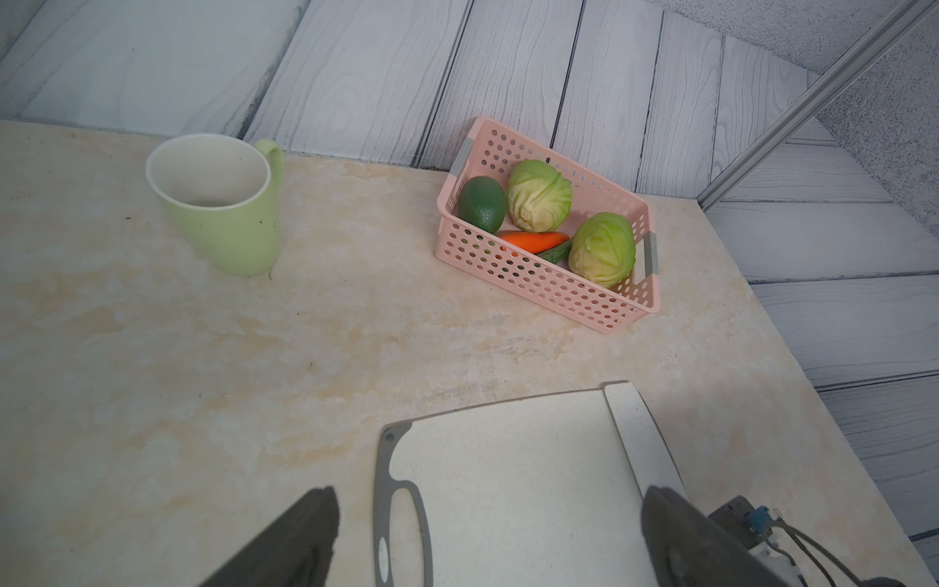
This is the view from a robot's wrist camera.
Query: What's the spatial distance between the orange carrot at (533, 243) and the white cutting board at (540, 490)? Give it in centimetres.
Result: 28.2 centimeters.
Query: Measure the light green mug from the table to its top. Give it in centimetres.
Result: 9.9 centimeters.
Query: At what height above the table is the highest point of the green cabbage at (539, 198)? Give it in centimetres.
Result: 8.2 centimeters.
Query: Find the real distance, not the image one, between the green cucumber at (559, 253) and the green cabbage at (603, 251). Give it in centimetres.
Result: 6.6 centimeters.
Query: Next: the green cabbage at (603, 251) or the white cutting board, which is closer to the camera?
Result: The white cutting board.
